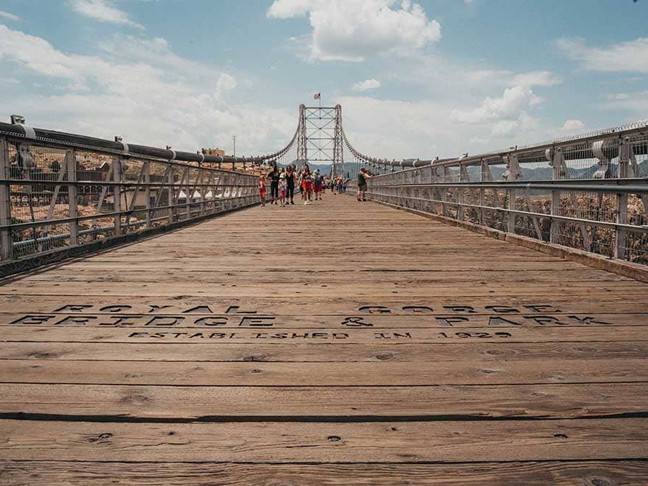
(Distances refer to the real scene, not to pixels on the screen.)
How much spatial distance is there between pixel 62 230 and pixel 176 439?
5.05 meters

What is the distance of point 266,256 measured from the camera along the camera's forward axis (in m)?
6.39

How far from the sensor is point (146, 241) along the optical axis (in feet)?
26.2

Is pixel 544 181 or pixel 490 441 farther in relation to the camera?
pixel 544 181

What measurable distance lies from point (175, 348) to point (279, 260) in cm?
331

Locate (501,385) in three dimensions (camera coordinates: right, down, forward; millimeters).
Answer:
(661, 531, 2278)

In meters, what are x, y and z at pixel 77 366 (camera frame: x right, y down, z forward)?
(-1.01, 0.51, 2.52)

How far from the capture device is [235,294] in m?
4.13

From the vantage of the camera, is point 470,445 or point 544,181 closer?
point 470,445

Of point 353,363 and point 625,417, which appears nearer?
point 625,417

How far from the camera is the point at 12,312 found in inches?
140

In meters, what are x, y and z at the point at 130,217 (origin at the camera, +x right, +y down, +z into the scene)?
(-2.68, -0.35, 8.48)

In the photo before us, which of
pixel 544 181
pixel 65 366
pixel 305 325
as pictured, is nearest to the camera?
pixel 65 366

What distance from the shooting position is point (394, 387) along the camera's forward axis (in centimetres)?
226

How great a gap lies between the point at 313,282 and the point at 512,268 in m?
1.89

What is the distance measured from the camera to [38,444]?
69.6 inches

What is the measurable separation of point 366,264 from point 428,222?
6100mm

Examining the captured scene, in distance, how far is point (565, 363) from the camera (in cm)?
257

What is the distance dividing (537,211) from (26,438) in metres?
6.28

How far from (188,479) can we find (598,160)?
478cm

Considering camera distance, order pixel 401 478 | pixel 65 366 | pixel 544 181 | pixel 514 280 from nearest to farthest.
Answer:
1. pixel 401 478
2. pixel 65 366
3. pixel 514 280
4. pixel 544 181

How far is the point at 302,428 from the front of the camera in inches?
74.1

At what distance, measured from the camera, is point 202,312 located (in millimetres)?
3563
